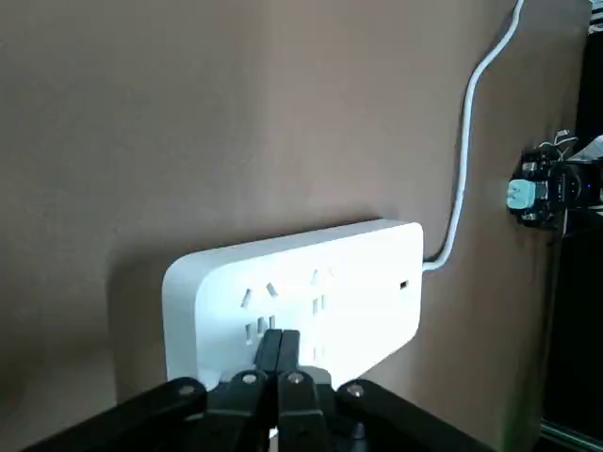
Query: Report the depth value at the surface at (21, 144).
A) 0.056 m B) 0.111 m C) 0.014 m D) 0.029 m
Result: B
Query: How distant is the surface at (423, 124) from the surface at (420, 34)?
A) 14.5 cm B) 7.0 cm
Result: B
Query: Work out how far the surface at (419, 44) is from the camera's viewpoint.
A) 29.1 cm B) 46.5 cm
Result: A
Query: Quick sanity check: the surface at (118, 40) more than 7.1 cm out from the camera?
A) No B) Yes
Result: B
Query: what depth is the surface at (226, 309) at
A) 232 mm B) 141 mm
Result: B
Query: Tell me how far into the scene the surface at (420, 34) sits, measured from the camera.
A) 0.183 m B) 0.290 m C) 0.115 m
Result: B
